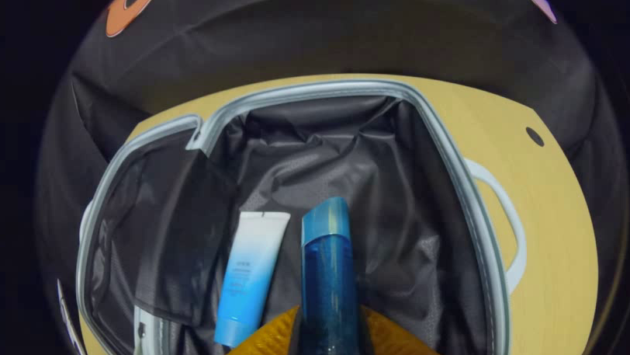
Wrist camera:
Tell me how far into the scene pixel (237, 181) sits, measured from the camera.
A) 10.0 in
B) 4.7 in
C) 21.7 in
A) 10.0 in
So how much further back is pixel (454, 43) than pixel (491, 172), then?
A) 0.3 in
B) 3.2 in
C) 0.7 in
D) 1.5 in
B) 3.2 in
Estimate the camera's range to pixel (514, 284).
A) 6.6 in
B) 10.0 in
A) 6.6 in
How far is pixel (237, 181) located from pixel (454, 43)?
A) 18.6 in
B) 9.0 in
A) 18.6 in
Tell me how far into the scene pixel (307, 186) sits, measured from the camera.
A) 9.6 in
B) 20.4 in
A) 9.6 in
